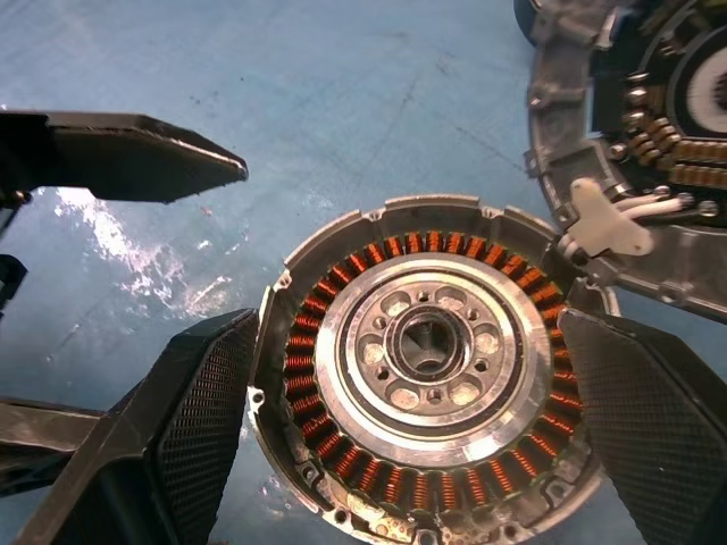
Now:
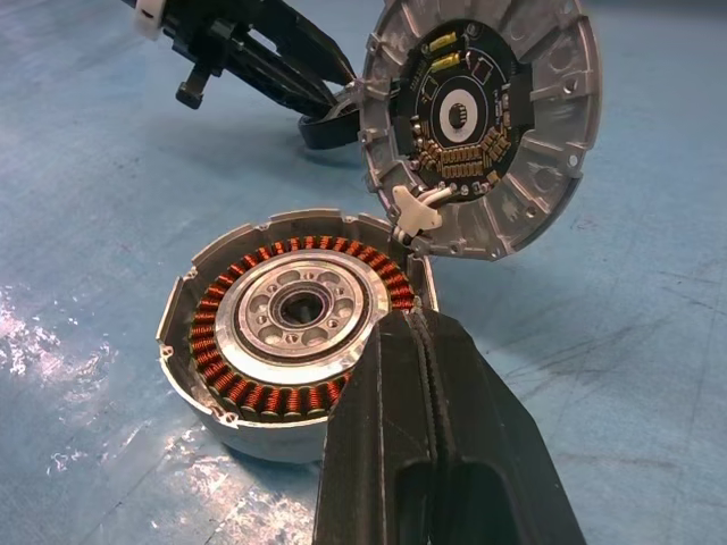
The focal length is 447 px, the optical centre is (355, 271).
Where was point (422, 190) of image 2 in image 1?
[622, 192]
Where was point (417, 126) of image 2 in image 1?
[638, 92]
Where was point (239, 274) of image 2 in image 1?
[343, 282]
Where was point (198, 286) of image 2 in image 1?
[292, 297]
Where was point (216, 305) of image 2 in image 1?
[315, 328]
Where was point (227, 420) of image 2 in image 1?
[335, 514]
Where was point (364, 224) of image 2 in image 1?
[512, 221]
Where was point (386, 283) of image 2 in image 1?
[544, 316]
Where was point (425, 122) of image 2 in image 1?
[657, 87]
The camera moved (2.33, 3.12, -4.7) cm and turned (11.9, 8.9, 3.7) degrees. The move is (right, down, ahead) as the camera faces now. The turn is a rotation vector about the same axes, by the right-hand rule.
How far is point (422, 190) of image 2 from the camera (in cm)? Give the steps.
Same point in image 1: (622, 192)
Lens distortion: small
With the camera's turn undone = (622, 192) rotated by (-11.9, -8.9, -3.7) degrees = (529, 275)
Parallax in x = 529 - 422 = 107 px
Pixels from centre = 529 - 355 = 174 px
Depth = (focal length * move right - pixels from centre * move ahead) / parallax = (447 * 2.33 - 174 * (-4.7)) / 107 = (1041.51 - (-817.8)) / 107 = 1859.31 / 107 = 17.4 cm
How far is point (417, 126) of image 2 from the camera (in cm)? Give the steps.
Same point in image 1: (638, 92)
Lens distortion: small
With the camera's turn undone = (638, 92) rotated by (-11.9, -8.9, -3.7) degrees = (528, 189)
Parallax in x = 528 - 417 = 111 px
Pixels from centre = 528 - 355 = 173 px
Depth = (focal length * move right - pixels from centre * move ahead) / parallax = (447 * 2.33 - 173 * (-4.7)) / 111 = (1041.51 - (-813.1)) / 111 = 1854.61 / 111 = 16.7 cm
